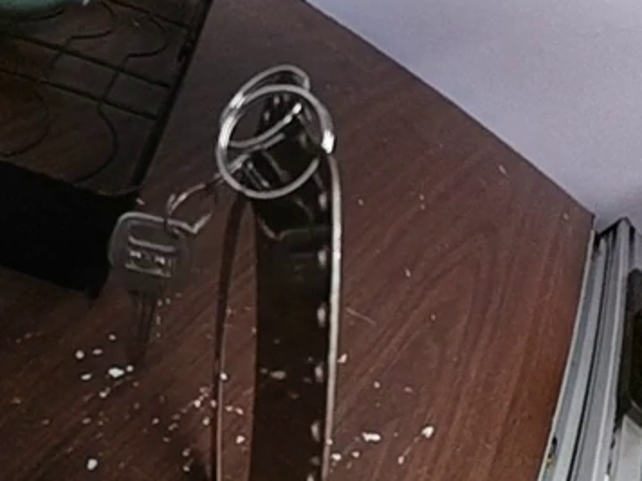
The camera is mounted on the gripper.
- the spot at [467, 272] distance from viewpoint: 381 millimetres
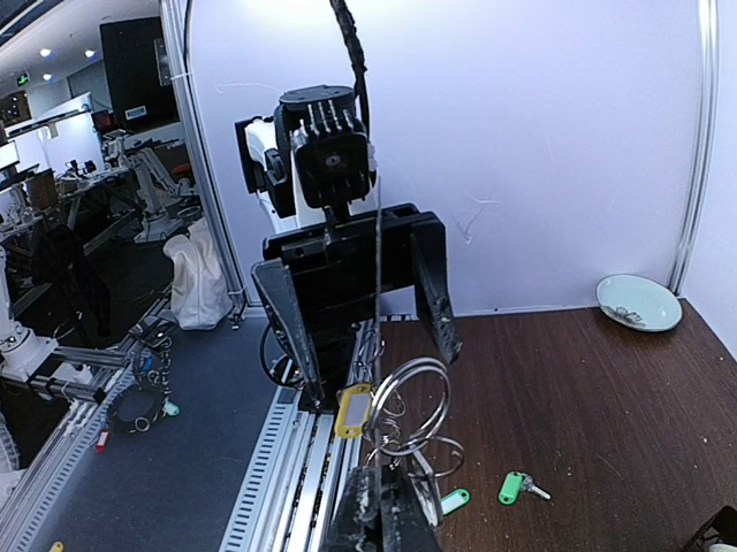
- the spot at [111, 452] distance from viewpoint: 516 millimetres
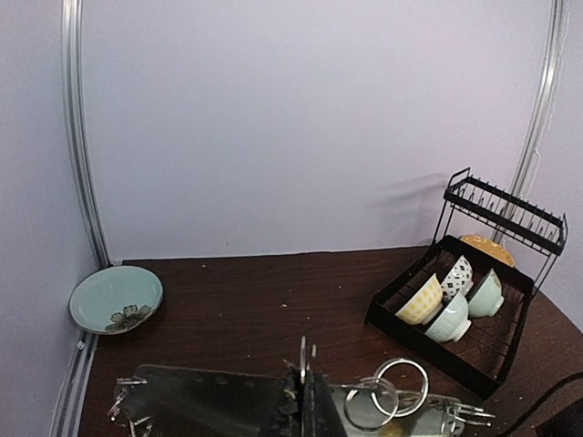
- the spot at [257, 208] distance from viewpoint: 677 millimetres
